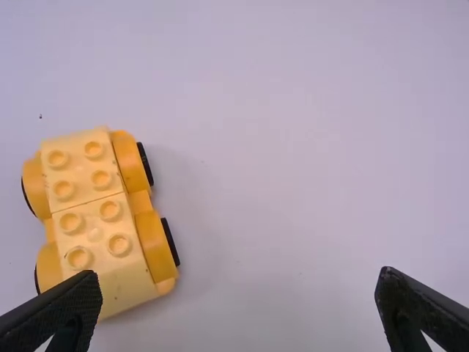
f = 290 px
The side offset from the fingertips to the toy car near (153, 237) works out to 0.04 m to the left.
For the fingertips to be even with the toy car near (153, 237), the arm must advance 0.04 m.
